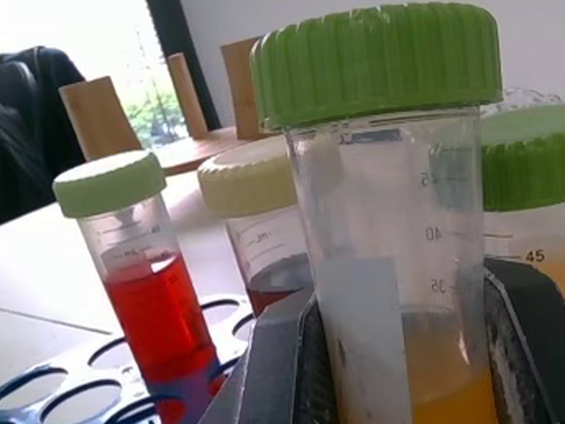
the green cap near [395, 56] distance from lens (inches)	2.9
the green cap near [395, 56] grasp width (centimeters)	1.2
